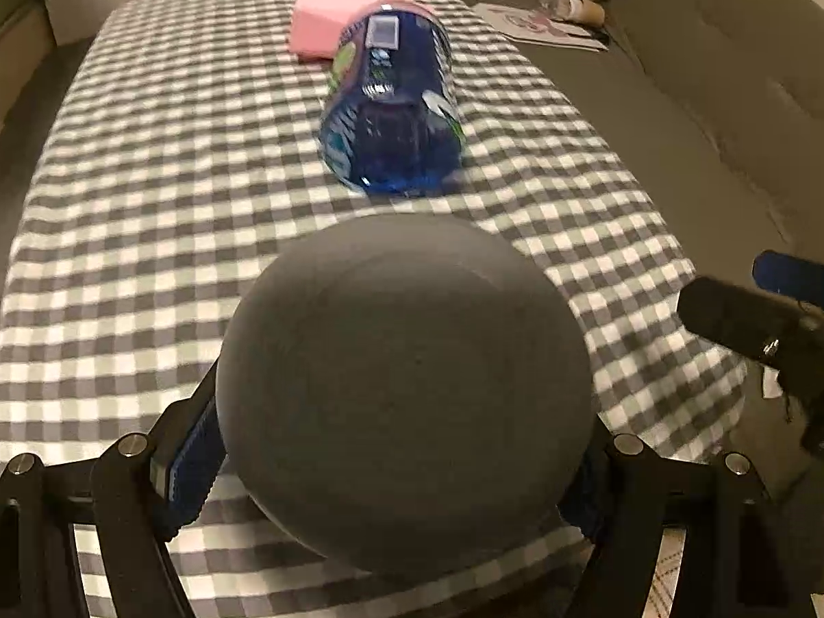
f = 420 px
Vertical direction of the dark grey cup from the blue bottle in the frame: down
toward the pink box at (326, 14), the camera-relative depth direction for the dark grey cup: farther
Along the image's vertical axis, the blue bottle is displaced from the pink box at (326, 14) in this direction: down.
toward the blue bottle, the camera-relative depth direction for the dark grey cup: farther
